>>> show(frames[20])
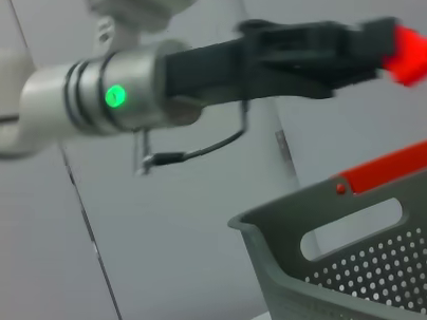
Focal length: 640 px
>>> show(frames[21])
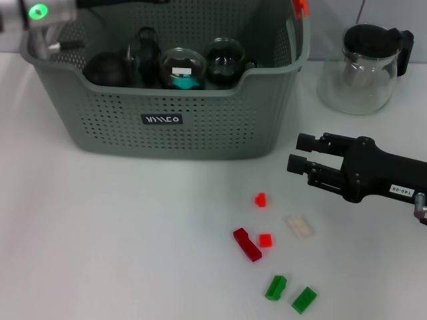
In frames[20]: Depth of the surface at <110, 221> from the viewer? 88 cm
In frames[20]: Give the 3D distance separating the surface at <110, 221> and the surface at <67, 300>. 12 cm
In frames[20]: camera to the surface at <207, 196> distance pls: 91 cm
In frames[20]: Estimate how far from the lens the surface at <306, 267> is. 56 cm
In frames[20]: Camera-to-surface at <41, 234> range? 85 cm
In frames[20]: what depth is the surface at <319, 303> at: 40 cm
